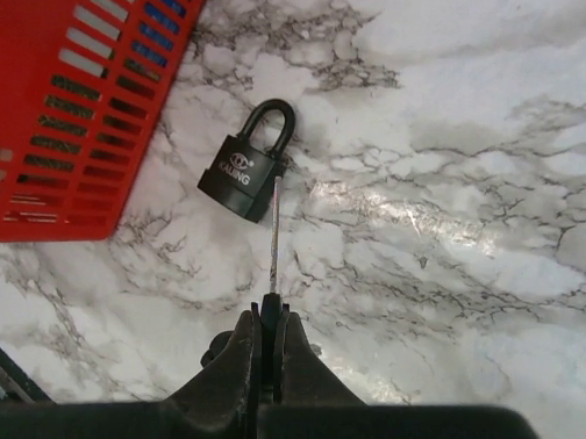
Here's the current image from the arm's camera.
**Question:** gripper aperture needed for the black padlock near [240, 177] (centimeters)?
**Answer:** 5.0 cm.

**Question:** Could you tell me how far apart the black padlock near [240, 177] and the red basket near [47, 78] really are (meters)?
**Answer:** 0.146 m.

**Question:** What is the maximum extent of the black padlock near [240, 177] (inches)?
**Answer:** 3.4 in.

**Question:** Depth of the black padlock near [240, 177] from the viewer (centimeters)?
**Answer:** 32.9 cm.

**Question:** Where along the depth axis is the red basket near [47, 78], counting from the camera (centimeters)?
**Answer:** 30.7 cm.

